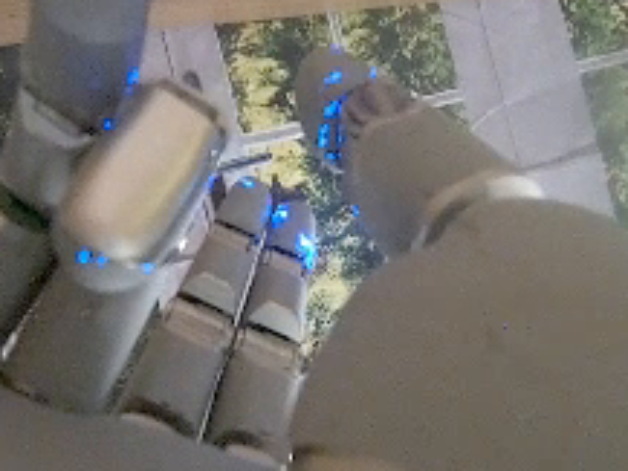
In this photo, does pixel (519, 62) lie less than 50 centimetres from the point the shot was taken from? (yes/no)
No
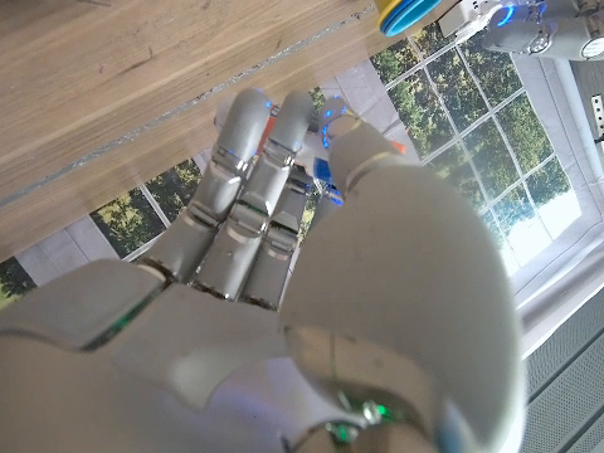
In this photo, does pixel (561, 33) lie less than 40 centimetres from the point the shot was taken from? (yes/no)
Yes
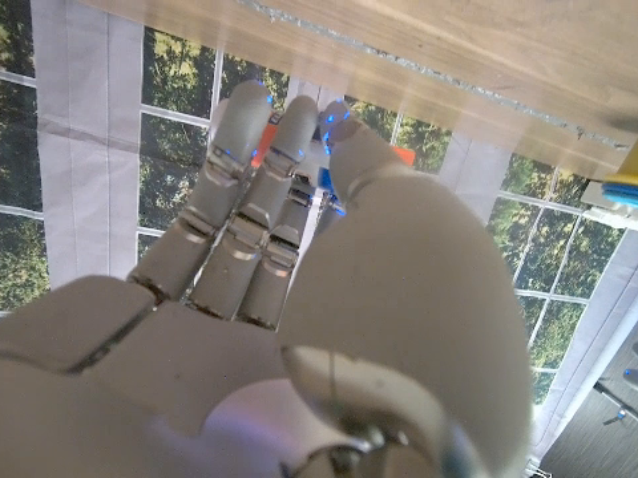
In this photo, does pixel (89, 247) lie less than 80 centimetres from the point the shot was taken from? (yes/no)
Yes
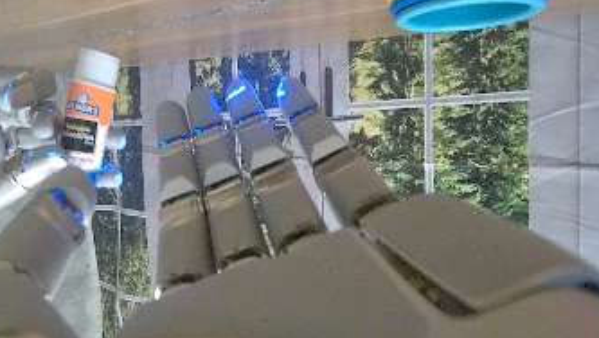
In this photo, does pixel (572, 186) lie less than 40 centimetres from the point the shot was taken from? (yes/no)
No
